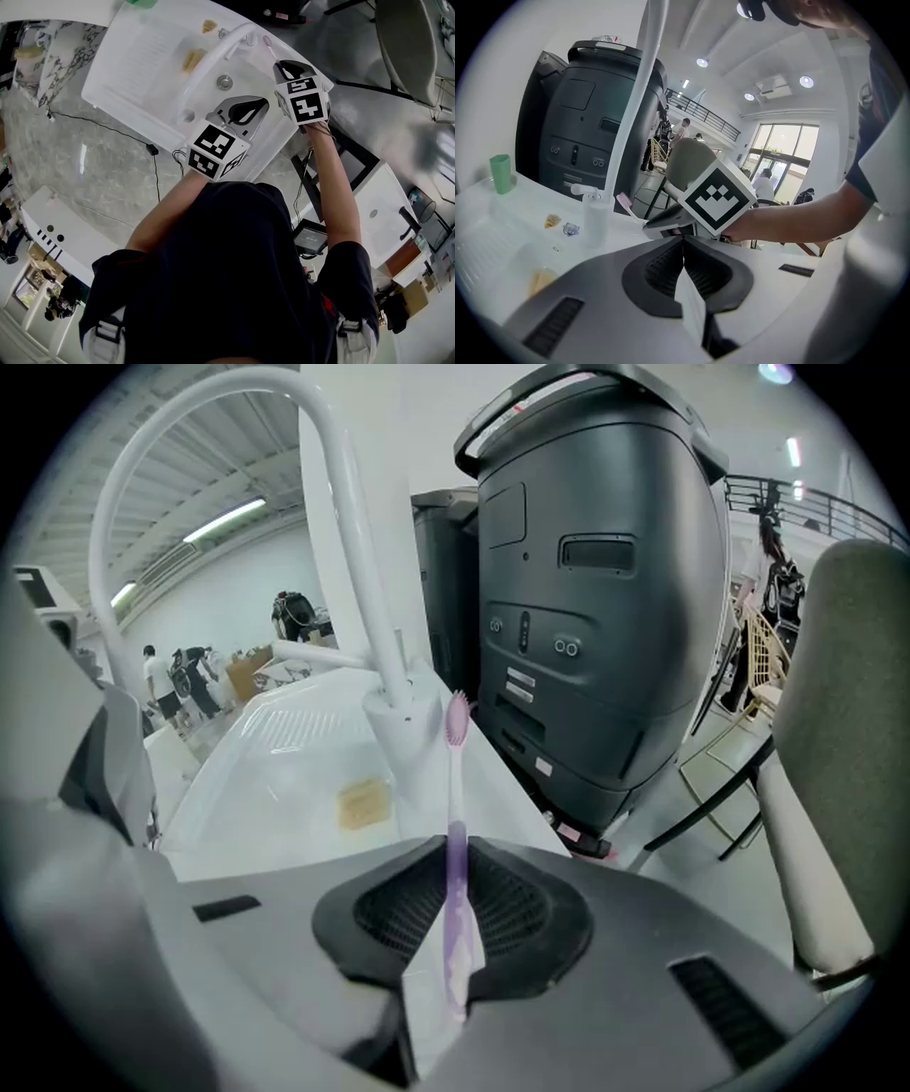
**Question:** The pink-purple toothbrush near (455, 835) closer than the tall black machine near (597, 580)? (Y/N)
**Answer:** Y

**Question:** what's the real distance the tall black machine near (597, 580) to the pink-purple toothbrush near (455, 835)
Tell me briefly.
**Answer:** ~37.3 centimetres

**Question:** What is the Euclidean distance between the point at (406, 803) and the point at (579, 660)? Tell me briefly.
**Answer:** Close to 35.0 centimetres.

